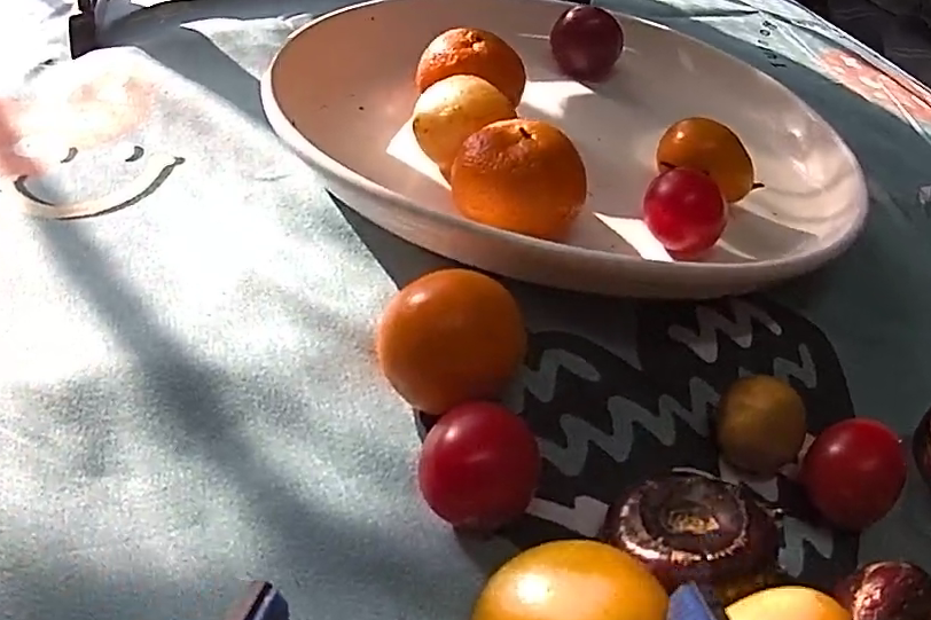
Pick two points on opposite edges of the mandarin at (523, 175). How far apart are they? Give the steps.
Physical span ≈ 4.4 cm
Edges: (455, 157), (586, 192)
Span in the image = √((586 - 455)² + (192 - 157)²) = 136 px
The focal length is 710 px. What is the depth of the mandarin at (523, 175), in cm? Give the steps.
Depth = focal length · physical span / span in the image = 710 · 4.4 / 136 = 23.0 cm
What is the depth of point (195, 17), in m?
0.362
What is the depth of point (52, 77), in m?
0.301
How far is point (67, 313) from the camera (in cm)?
19.5
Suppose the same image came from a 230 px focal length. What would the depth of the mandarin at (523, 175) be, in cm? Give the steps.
Depth = focal length · physical span / span in the image = 230 · 4.4 / 136 = 7.4 cm
